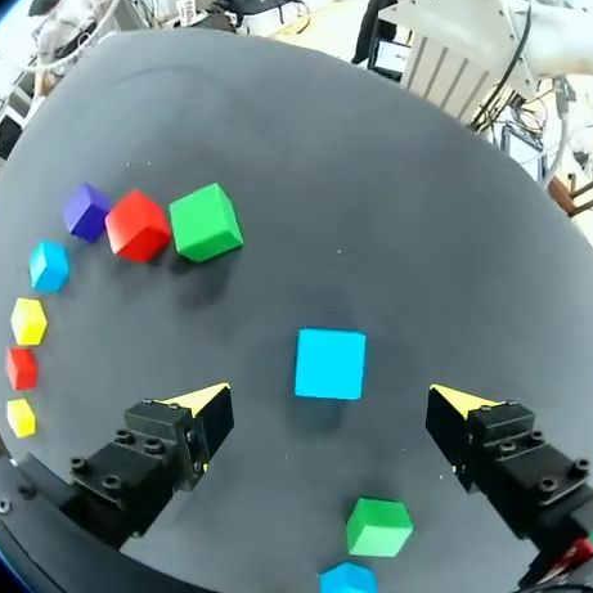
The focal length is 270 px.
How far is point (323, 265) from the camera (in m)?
0.152
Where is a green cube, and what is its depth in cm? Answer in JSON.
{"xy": [203, 219], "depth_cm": 12.4}
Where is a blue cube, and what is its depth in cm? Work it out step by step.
Position in the image: (329, 354)
Endpoints: (327, 398), (332, 331)
Size in pixels = √((332 − 327)² + (398 − 331)²) = 67 px
True size ≈ 3.1 cm
Distance from the camera = focal length × true size / size in pixels = 270 × 3.1 / 67 = 12.5 cm
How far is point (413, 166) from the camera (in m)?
0.161
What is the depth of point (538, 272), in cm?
15.3
